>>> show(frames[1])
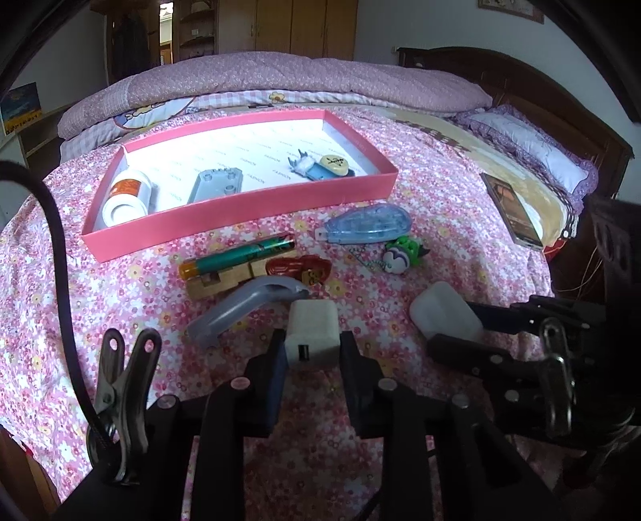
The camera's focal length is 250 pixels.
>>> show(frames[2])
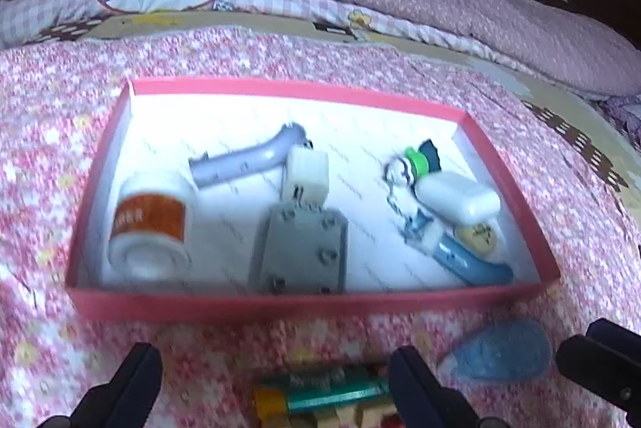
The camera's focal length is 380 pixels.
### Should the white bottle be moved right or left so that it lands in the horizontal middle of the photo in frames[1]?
right

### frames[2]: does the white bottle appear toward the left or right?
right

